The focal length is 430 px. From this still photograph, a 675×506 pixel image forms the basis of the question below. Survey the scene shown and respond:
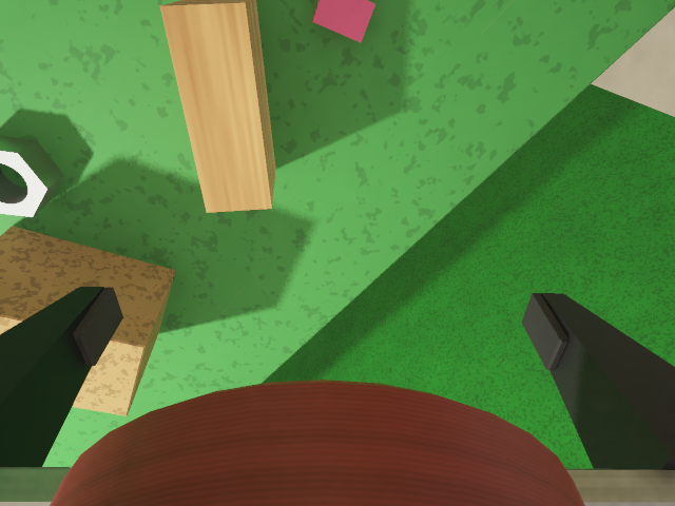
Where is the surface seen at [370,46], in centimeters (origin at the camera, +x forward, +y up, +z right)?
(22.8, 11.0, 1.8)

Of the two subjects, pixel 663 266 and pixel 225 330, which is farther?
pixel 663 266

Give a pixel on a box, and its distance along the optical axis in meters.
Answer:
[71,267], 0.260 meters

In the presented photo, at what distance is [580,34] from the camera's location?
0.764 feet

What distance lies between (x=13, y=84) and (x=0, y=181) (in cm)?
5.7

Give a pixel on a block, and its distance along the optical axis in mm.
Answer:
(224, 99), 188 mm

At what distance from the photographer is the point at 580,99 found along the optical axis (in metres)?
0.796

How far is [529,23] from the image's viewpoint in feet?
0.748

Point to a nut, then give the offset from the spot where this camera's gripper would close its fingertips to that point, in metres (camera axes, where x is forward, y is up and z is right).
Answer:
(34, 173), offset (0.117, 0.057, -0.160)

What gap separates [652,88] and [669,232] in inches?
25.92

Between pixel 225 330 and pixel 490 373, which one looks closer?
pixel 225 330

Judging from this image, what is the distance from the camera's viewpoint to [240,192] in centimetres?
21.3

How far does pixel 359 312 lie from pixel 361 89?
78.8 centimetres

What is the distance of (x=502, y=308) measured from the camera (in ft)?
2.219

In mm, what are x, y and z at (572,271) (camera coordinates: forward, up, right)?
(615, -26, 337)

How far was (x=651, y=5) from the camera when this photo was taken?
22.8cm

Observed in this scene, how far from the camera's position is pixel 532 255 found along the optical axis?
68.7 centimetres

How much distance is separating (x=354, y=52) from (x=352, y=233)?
11.3 cm

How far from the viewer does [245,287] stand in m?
0.310

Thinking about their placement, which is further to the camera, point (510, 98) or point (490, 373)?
point (490, 373)
